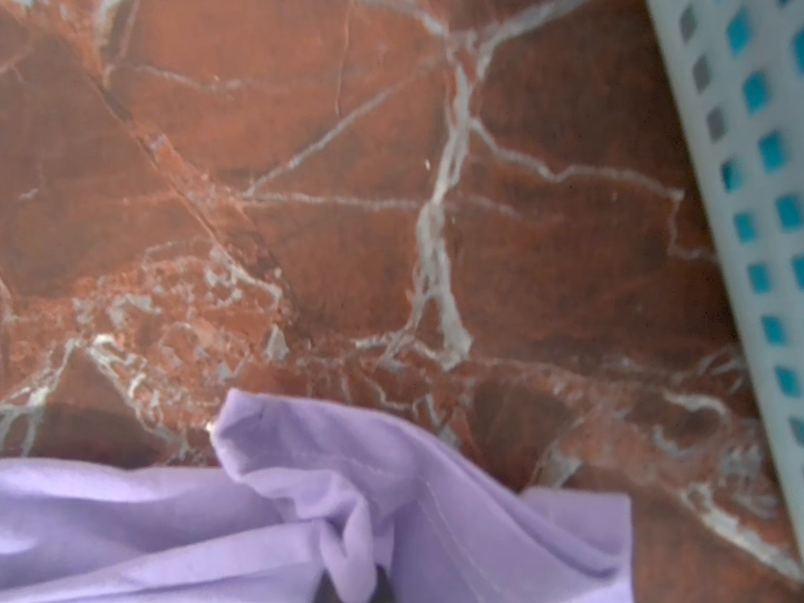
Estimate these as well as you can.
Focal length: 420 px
> Which way should the lavender cloth @ [24, 585] slide to get farther from the centre of the photo, right or left?
Left.
> Pushed sideways the long way to the frame's border, which border does the lavender cloth @ [24, 585] hit, right or left?
Right.
